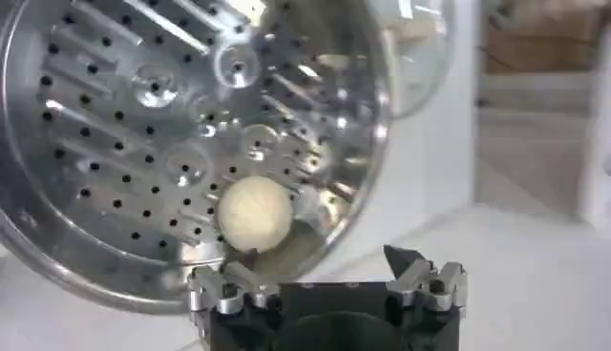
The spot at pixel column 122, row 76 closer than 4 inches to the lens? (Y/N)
N
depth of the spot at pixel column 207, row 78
10.7 inches
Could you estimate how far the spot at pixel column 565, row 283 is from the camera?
19.3 inches
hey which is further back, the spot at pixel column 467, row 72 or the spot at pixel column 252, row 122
The spot at pixel column 467, row 72
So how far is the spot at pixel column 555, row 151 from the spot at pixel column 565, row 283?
26.0 inches
